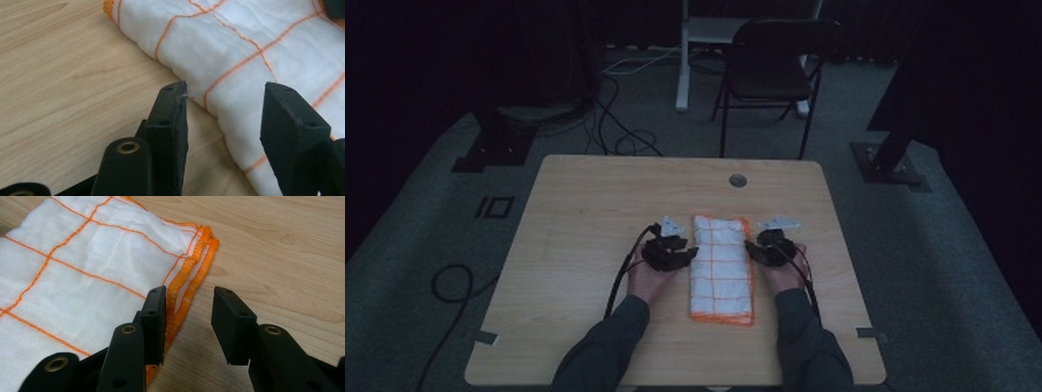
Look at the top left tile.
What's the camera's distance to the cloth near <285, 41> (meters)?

0.16 m

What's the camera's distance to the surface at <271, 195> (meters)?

0.12 m

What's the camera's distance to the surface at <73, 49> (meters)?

0.17 m

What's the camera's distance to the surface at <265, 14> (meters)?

0.18 m

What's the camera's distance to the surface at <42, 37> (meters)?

0.17 m

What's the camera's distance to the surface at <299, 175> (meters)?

0.07 m

